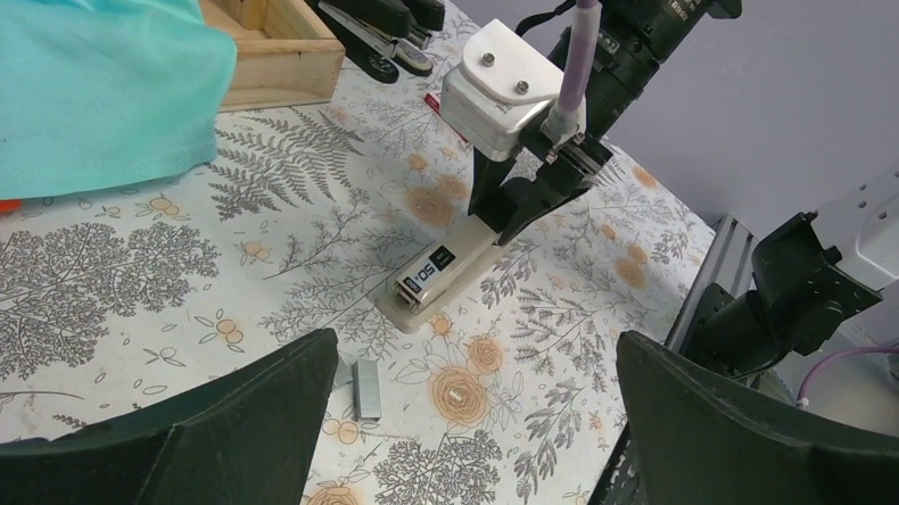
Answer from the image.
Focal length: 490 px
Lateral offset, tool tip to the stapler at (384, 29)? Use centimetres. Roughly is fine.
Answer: left: 10 centimetres
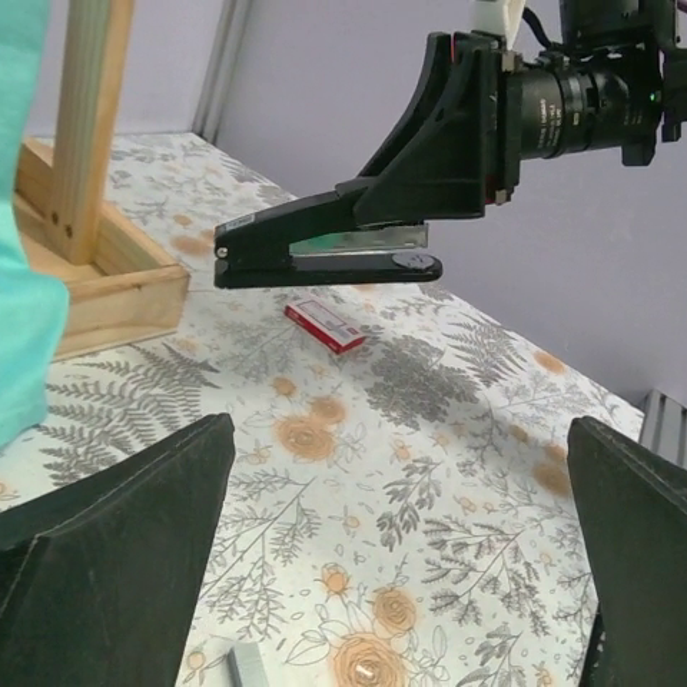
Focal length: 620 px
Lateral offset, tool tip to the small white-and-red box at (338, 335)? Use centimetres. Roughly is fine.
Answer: left: 6 centimetres
